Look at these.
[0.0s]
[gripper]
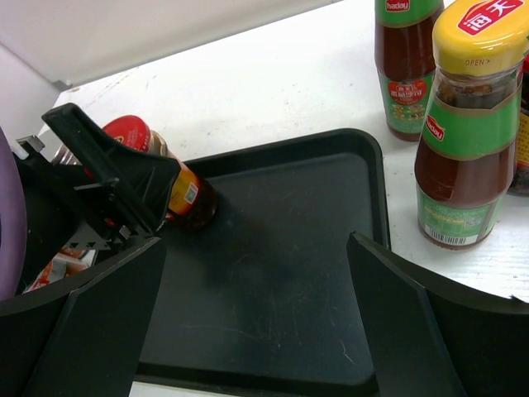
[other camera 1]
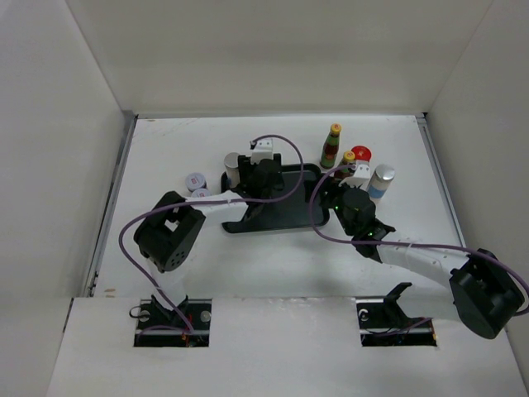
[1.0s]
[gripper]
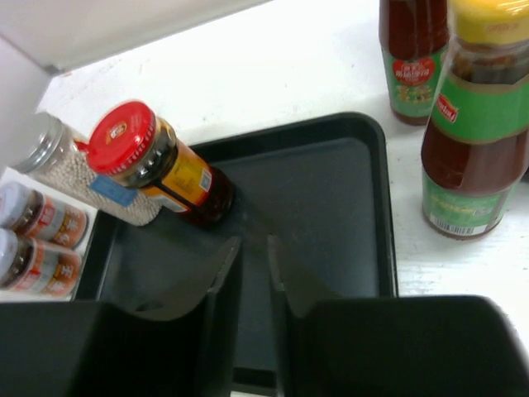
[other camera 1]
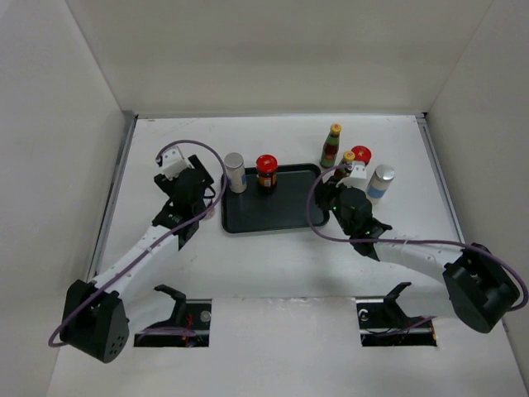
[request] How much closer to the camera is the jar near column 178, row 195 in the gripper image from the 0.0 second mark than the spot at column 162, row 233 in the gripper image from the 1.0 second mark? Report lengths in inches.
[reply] 2.4 inches
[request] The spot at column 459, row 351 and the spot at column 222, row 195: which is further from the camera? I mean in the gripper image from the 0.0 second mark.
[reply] The spot at column 222, row 195
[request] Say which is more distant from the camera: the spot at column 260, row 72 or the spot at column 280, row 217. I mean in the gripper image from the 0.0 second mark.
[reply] The spot at column 260, row 72
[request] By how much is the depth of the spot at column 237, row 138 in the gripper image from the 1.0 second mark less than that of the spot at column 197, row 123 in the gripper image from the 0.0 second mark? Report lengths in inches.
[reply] 4.3 inches
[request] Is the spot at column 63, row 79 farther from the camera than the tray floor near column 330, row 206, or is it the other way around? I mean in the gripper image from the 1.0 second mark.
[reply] The spot at column 63, row 79
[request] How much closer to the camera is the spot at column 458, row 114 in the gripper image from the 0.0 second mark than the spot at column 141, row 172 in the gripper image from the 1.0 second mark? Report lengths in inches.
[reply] 4.4 inches
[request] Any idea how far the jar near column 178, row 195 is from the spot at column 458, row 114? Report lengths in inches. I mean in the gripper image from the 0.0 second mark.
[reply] 9.6 inches
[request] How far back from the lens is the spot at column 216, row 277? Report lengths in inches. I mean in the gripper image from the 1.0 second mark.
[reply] 3.7 inches
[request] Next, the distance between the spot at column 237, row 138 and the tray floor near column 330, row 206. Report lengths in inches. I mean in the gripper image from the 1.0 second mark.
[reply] 5.1 inches
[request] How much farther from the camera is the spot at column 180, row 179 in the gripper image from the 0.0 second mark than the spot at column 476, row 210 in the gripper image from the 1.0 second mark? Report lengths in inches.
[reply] 4.7 inches
